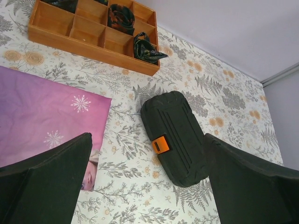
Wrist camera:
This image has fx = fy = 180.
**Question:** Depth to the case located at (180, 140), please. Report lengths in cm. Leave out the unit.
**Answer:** 45.8

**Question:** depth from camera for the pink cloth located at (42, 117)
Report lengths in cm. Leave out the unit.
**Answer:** 35.0

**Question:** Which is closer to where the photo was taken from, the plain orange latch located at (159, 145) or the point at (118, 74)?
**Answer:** plain orange latch located at (159, 145)

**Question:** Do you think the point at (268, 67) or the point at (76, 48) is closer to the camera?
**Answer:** point at (76, 48)

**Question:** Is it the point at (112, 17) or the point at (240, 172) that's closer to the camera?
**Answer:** point at (240, 172)

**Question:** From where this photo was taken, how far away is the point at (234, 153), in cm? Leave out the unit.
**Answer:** 10.0

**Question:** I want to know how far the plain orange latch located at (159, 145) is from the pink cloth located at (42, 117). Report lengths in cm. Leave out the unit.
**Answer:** 26.4

